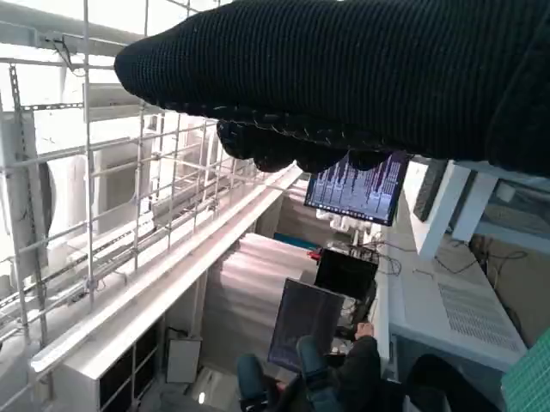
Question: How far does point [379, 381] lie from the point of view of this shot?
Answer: 1.299 meters

